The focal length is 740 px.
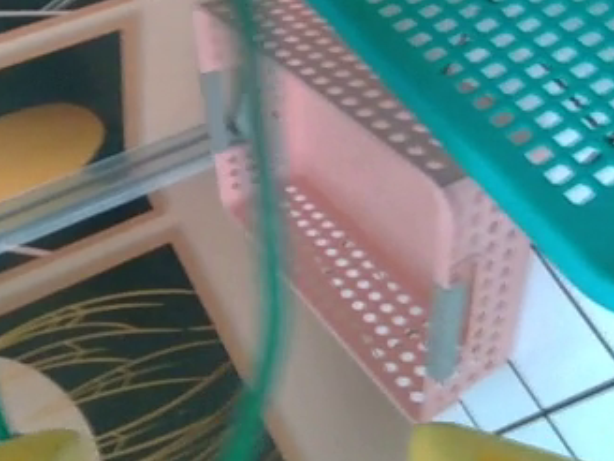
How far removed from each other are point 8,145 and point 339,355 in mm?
405

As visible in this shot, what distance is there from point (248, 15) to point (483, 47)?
0.254 m

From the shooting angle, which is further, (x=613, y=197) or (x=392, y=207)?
(x=392, y=207)

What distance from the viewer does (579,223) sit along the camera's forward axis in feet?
0.899

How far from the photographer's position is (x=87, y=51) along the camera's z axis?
0.639 m

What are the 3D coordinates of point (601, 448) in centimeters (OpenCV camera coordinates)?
(18.2, 13.5, 48.6)

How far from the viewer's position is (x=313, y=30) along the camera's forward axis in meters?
0.504

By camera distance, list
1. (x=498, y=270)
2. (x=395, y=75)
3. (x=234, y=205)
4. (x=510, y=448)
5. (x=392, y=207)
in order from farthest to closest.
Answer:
(x=234, y=205)
(x=392, y=207)
(x=498, y=270)
(x=395, y=75)
(x=510, y=448)

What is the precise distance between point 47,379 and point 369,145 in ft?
1.389

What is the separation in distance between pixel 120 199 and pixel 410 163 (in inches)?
20.66

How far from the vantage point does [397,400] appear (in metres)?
0.518

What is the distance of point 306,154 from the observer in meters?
0.669

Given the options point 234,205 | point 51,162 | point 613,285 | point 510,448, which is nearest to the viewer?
point 510,448

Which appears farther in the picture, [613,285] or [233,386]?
[233,386]

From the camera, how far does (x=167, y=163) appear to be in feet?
2.798

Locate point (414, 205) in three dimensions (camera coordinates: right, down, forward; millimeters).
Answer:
(77, -19, 549)

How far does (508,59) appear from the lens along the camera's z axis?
0.313 meters

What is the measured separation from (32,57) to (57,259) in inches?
10.59

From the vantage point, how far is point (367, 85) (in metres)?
0.445

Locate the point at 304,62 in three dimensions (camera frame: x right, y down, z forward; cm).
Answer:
(-0.2, -10.6, 46.7)

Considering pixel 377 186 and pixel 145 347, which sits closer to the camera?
pixel 377 186

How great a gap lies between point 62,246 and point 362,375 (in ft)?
1.169

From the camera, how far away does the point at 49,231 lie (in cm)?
80.8
